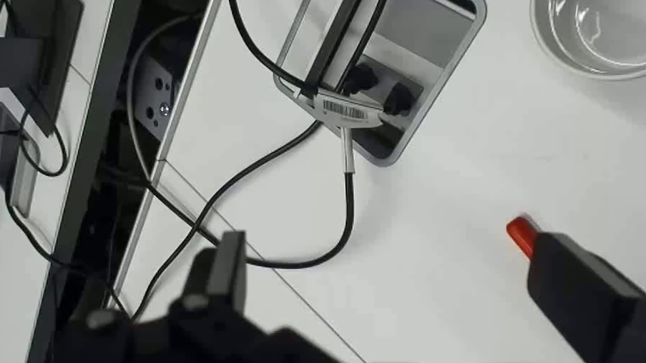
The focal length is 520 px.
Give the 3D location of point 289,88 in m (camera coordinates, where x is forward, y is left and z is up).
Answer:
(0.519, 0.034, 0.092)

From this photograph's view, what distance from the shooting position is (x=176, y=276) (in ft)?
2.234

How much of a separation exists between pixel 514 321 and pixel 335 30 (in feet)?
0.953

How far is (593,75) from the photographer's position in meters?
0.326

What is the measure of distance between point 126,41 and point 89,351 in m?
0.693

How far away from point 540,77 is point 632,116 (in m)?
0.064

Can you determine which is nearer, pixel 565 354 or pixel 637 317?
pixel 637 317

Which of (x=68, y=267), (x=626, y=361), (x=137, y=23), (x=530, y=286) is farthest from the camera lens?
(x=68, y=267)

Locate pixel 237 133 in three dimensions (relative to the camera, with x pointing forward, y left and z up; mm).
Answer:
(573, 94, 53)

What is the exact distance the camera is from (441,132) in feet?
1.440

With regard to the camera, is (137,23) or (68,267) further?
(68,267)

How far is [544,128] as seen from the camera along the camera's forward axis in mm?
393

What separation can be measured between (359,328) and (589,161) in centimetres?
26.3

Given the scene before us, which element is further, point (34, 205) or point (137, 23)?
point (34, 205)

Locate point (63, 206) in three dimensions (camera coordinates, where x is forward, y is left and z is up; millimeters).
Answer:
(818, 418, -40)

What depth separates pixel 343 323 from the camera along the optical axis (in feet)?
1.756

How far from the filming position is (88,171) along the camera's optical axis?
0.808 m

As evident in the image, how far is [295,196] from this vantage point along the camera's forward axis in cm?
54.1

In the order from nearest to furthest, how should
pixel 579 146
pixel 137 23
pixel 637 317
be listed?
pixel 637 317, pixel 579 146, pixel 137 23

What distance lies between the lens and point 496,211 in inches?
16.67

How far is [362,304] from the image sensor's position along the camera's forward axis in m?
0.517

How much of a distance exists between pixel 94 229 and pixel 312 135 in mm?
592

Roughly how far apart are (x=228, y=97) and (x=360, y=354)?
0.304m
